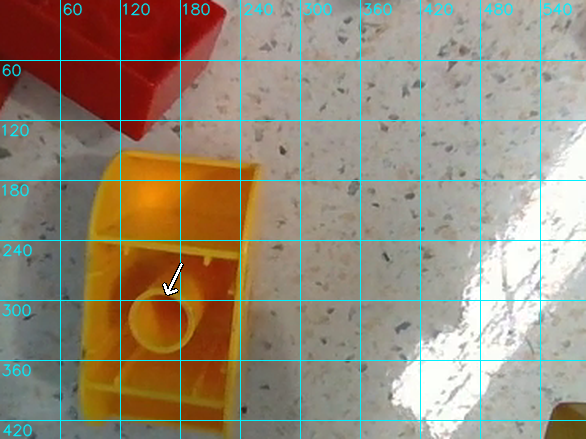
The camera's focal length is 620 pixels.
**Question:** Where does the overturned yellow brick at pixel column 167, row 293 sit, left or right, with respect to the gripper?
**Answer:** left

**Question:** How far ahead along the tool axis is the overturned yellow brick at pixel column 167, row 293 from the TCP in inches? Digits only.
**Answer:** 1.3

